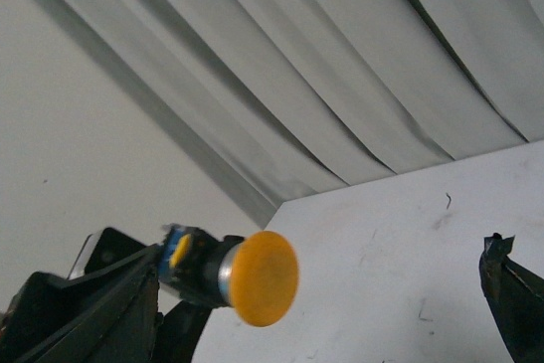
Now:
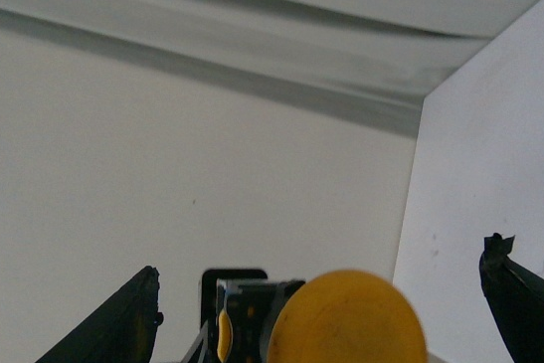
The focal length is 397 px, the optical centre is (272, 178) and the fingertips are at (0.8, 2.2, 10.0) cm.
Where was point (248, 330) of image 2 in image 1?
[196, 253]
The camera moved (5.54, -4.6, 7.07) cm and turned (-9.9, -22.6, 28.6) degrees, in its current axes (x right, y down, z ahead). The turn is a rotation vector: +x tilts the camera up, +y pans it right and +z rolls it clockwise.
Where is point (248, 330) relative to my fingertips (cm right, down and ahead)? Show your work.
Match in image 1: (196, 253)
Lens distortion: small
With the camera's turn undone = (196, 253) rotated by (9.9, 22.6, -28.6) degrees = (377, 174)
Shift in y = 174 - 330 = -156 px
Pixels from centre = 174 - 178 = -4 px
Depth = (focal length * move down - pixels from centre * move ahead) / shift = (397 * (-4.6) - (-4) * 7.07) / (-156) = (-1826.2 - (-28.28)) / (-156) = -1797.92 / (-156) = 11.5 cm
Right of the camera = (x - centre x) * depth / focal length = (248 - 272) * 11.5 / 397 = -0.7 cm
Down from the camera = (y - centre y) * depth / focal length = (330 - 178) * 11.5 / 397 = 4.4 cm
Offset = (right, down, depth) - fingertips = (-0.7, 4.4, 11.5) - (0.8, 2.2, 10.0) = (-1.5, 2.2, 1.5) cm
Between the fingers? no
